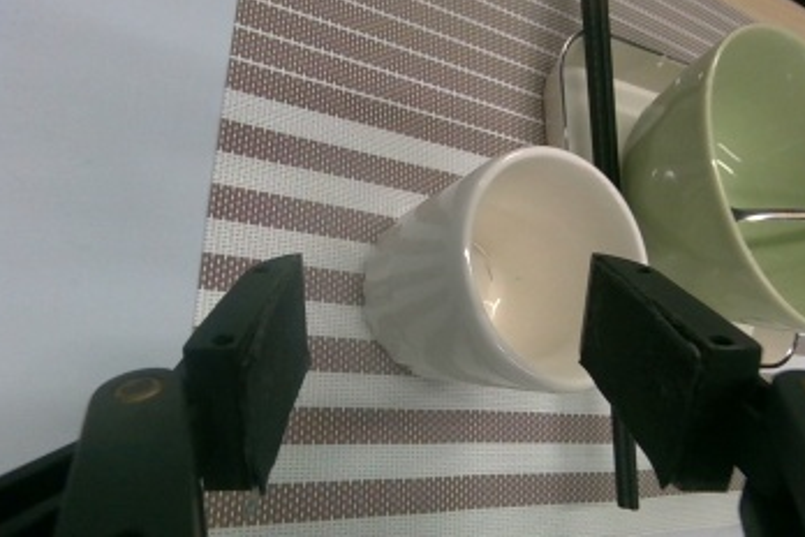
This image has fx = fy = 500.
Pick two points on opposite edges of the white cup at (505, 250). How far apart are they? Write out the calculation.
Actual size ≈ 5.9 cm
Opposite edges: (490, 383), (518, 150)
Size in the image = √((518 − 490)² + (383 − 150)²) = 235 px
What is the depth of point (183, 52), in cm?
16.4
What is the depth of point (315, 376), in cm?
16.3
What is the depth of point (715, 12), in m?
0.309
